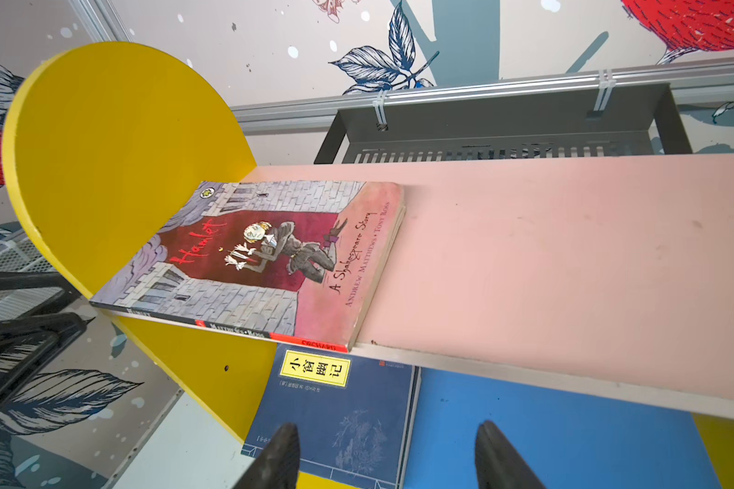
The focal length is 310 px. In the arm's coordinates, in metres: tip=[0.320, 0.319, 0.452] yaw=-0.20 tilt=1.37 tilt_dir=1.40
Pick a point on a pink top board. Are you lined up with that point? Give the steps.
Pink top board: at (649, 271)
Where the gripper would land if lowered vertically: (402, 483)
Offset right in the picture ≈ 0.140 m
Offset up in the picture ≈ 0.084 m
Picture right, in the arm's axes = (cos(yaw), sin(yaw)) = (cos(-0.20), sin(-0.20)) = (0.980, -0.199)
Picture up, in the arm's axes = (-sin(yaw), cos(yaw)) = (0.199, 0.980)
Move = offset right × picture right + offset up × picture up = 0.140 × (0.980, -0.199) + 0.084 × (0.199, 0.980) = (0.154, 0.054) m
New position = tip + move = (0.320, 0.319) + (0.154, 0.054) = (0.474, 0.373) m
Distance to move = √(0.154² + 0.054²) = 0.163 m
Lined up (within 0.02 m)? 0.163 ≥ 0.02, so no
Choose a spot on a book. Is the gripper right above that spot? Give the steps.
Book: at (264, 261)
Where the gripper would land if lowered vertically: (402, 483)
Offset right in the picture ≈ -0.086 m
Offset up in the picture ≈ 0.123 m
Picture right, in the arm's axes = (cos(yaw), sin(yaw)) = (cos(-0.20), sin(-0.20)) = (0.980, -0.199)
Picture up, in the arm's axes = (-sin(yaw), cos(yaw)) = (0.199, 0.980)
Move = offset right × picture right + offset up × picture up = -0.086 × (0.980, -0.199) + 0.123 × (0.199, 0.980) = (-0.060, 0.138) m
New position = tip + move = (0.320, 0.319) + (-0.060, 0.138) = (0.260, 0.457) m
Distance to move = √((-0.060)² + 0.138²) = 0.150 m
Lined up (within 0.02 m)? 0.150 ≥ 0.02, so no
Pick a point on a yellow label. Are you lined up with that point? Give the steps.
Yellow label: at (310, 367)
Where the gripper would land if lowered vertically: (402, 483)
Offset right in the picture ≈ -0.136 m
Offset up in the picture ≈ 0.189 m
Picture right, in the arm's axes = (cos(yaw), sin(yaw)) = (cos(-0.20), sin(-0.20)) = (0.980, -0.199)
Picture up, in the arm's axes = (-sin(yaw), cos(yaw)) = (0.199, 0.980)
Move = offset right × picture right + offset up × picture up = -0.136 × (0.980, -0.199) + 0.189 × (0.199, 0.980) = (-0.096, 0.212) m
New position = tip + move = (0.320, 0.319) + (-0.096, 0.212) = (0.224, 0.531) m
Distance to move = √((-0.096)² + 0.212²) = 0.233 m
Lined up (within 0.02 m)? 0.233 ≥ 0.02, so no
